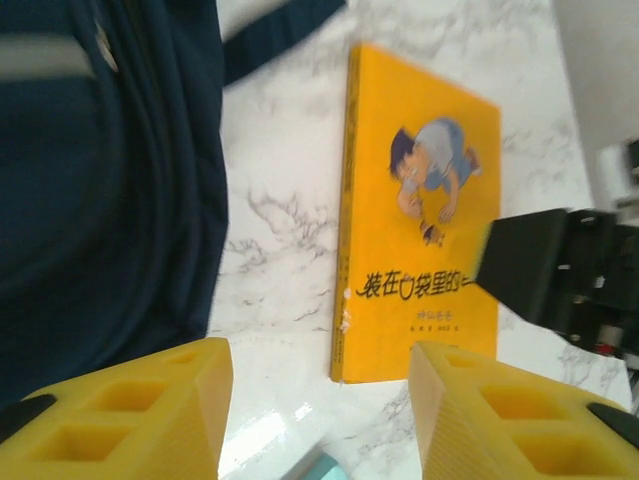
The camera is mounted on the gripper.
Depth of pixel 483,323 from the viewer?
roughly 11.5 in
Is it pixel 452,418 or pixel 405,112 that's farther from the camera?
pixel 405,112
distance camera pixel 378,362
roughly 9.3 in
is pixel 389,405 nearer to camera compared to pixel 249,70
no
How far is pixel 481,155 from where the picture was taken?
roughly 11.9 in
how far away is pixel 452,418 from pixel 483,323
roughly 9.8 in
